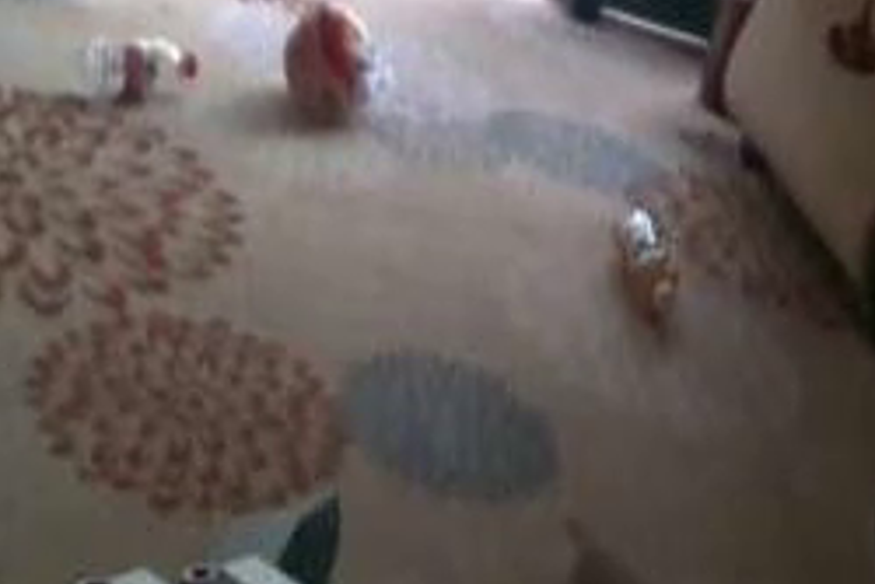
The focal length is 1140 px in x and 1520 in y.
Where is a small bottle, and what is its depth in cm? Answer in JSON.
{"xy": [138, 68], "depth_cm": 171.1}
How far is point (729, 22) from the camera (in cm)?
270.2
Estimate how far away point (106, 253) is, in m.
1.30
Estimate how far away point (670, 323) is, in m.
1.61
